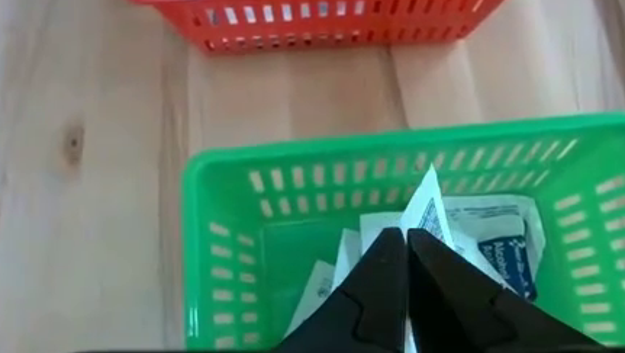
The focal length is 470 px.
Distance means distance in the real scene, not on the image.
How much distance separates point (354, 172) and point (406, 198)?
35mm

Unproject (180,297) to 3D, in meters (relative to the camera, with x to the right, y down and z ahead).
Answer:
(-0.051, 0.047, 0.193)

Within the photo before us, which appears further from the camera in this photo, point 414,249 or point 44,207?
point 44,207

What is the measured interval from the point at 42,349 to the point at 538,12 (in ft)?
0.864

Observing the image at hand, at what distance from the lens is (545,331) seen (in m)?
0.058

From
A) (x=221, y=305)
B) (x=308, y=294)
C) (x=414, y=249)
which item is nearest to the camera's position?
(x=414, y=249)

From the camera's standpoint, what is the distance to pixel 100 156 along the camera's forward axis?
21.2 cm

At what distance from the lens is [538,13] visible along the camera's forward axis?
22.8 centimetres

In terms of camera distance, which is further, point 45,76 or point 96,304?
point 45,76

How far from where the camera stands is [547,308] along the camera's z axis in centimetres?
18.3

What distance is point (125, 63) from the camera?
22.5 centimetres

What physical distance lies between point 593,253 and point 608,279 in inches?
0.42

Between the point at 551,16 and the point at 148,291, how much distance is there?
0.741 ft

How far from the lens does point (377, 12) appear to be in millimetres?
186

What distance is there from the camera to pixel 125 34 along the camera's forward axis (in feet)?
0.754

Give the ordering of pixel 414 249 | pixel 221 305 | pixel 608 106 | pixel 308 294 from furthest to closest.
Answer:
pixel 608 106 → pixel 308 294 → pixel 221 305 → pixel 414 249

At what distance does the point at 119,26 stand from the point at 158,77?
3.3 cm

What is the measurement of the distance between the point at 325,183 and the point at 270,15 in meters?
0.069

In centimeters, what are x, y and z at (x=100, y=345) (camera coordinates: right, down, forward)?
(-7.9, 6.4, 18.9)

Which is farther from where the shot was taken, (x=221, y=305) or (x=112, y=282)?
(x=112, y=282)

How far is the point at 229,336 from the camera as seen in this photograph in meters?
0.153

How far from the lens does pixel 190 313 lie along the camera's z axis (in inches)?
5.30

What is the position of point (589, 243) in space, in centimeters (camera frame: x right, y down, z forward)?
(10.7, 2.6, 17.2)
